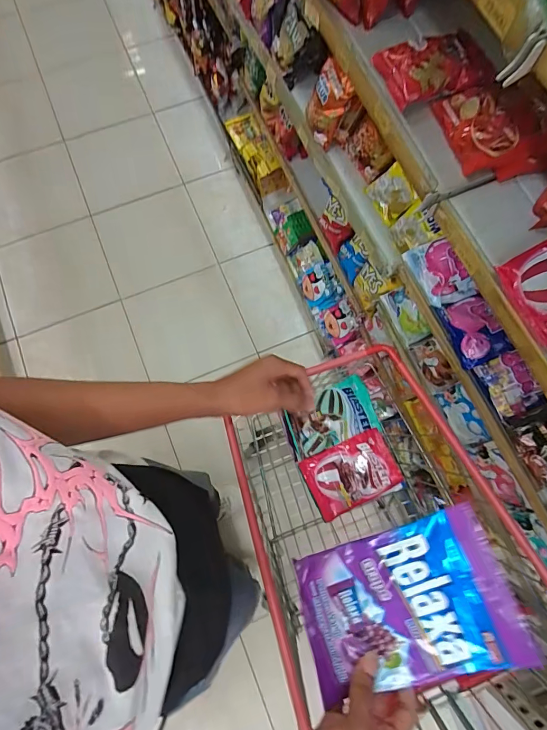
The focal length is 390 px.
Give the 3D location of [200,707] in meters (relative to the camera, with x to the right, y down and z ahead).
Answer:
(-0.213, 0.995, 1.143)

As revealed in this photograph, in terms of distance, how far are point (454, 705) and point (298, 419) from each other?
514 millimetres

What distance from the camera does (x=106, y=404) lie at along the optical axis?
1.287ft

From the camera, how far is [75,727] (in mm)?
248

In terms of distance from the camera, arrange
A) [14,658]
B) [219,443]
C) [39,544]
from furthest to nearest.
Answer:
[219,443] → [39,544] → [14,658]

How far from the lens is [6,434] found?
0.243 metres

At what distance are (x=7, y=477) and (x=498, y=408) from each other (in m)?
0.710

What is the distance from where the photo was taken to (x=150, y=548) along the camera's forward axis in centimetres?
35.3

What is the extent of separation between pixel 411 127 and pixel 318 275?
66.1 centimetres

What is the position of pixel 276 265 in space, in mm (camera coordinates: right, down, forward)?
(11, -373, 1476)

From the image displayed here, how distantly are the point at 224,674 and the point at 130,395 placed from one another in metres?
1.194

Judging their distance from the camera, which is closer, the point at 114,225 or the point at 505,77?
the point at 505,77

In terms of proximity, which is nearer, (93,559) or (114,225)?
(93,559)

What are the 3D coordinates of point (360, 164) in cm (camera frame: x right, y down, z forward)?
(18.7, -43.2, 84.7)

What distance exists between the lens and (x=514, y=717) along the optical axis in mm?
730

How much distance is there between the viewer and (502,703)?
2.465 ft

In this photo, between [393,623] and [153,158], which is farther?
[153,158]

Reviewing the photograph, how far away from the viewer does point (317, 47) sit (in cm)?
85.5

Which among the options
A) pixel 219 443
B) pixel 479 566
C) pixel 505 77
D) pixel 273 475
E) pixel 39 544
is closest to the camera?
pixel 39 544

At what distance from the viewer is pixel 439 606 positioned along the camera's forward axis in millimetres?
369

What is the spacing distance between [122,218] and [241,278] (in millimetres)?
561

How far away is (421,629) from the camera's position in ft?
1.200

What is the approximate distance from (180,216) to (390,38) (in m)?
1.043
